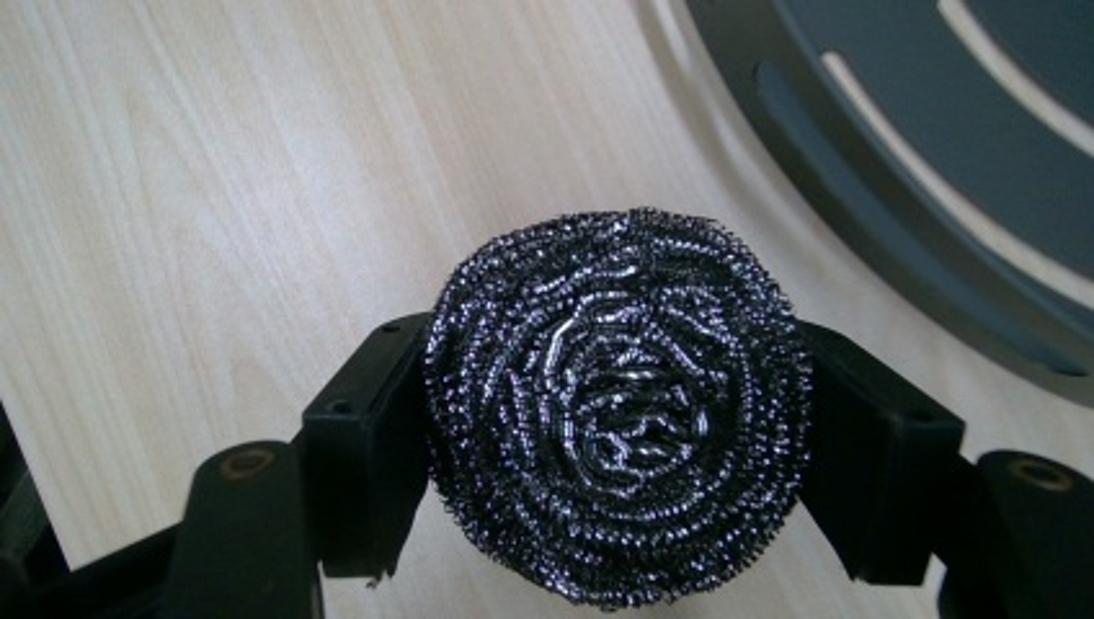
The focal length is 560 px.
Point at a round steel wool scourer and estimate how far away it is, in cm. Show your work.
Location: (617, 357)
Edges: (432, 421), (808, 396)
Size in the image = sqrt((808 - 432)^2 + (421 - 396)^2) = 377 px
True size: about 5.2 cm
Distance = focal length * true size / size in the image = 560 * 5.2 / 377 = 7.7 cm
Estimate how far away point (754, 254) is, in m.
0.17
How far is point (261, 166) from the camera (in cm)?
16.7
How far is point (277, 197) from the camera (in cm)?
16.7
